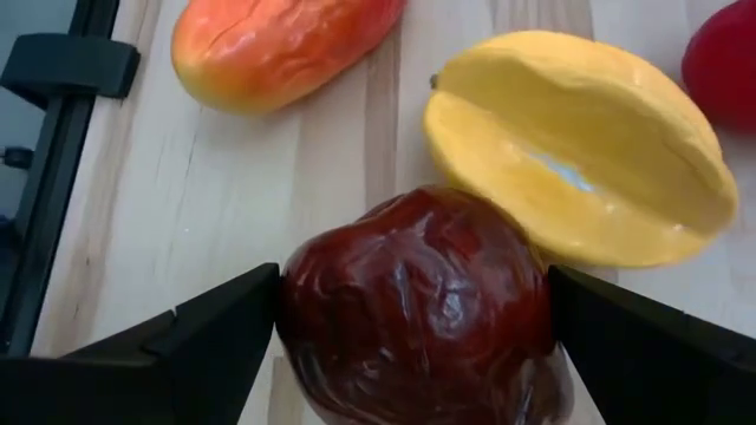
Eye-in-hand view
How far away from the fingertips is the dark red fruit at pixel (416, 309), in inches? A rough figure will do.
approx 1 inch

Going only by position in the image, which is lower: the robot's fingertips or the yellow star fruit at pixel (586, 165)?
In the image, the robot's fingertips appear lower than the yellow star fruit at pixel (586, 165).

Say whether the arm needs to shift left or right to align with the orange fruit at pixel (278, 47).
From what I can see, left.

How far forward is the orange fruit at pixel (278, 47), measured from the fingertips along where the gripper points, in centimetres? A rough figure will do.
Something like 4 centimetres.

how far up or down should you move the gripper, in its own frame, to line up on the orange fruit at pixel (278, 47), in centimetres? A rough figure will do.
Go 6 centimetres up.

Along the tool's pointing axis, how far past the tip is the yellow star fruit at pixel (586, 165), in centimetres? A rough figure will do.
1 centimetre from the fingertips.

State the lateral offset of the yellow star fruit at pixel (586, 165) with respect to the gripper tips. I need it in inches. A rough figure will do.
2 inches right or so.

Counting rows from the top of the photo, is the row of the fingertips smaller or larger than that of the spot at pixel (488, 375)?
The row number is smaller for the fingertips.

